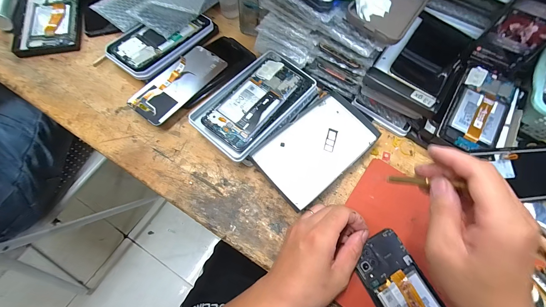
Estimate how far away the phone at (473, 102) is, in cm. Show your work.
Edge pixels: (499, 74), (464, 150)
Physical span across the view: about 12.6 cm
Span in the image = sqrt((499 - 464)^2 + (150 - 74)^2) = 84 px
Focal length: about 250 px
Depth = focal length * physical span / span in the image = 250 * 12.6 / 84 = 37.5 cm
